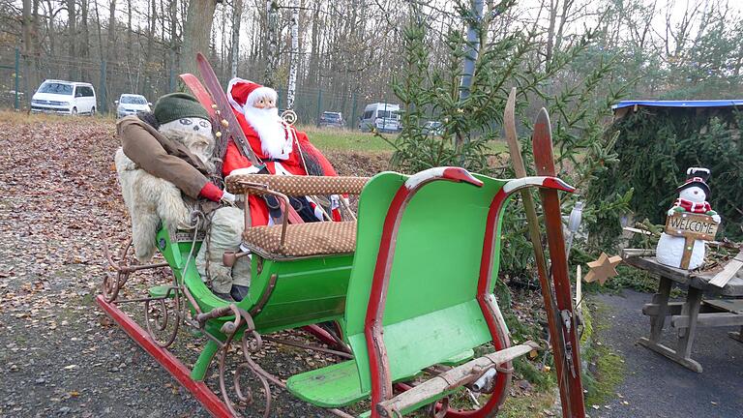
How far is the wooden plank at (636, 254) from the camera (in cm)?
466.8
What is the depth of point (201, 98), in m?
3.49
